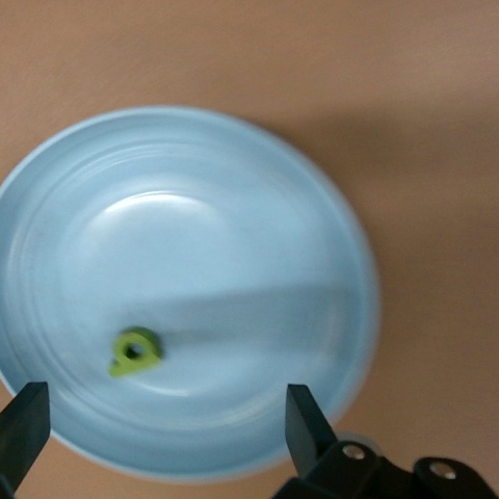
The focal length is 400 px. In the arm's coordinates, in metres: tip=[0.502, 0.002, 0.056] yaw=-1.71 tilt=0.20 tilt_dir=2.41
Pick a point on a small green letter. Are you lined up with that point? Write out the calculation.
Small green letter: pixel (136, 350)
Going straight down, the gripper lands at: (186, 338)
Gap right in the image ≈ -0.028 m
Gap up in the image ≈ -0.008 m
Image right, in the arm's axes = (cos(yaw), sin(yaw)) = (cos(-1.71), sin(-1.71)) = (-0.139, -0.990)
Image up, in the arm's axes = (-sin(yaw), cos(yaw)) = (0.990, -0.139)
Move = gap right · image right + gap up · image up = -0.028 · (-0.139, -0.990) + (-0.008) · (0.990, -0.139) = (-0.004, 0.029) m
New position = tip + move = (0.502, 0.002) + (-0.004, 0.029) = (0.498, 0.031) m
Distance to move = √((-0.004)² + 0.029²) = 0.029 m
Lined up (within 0.02 m)? 0.029 ≥ 0.02, so no
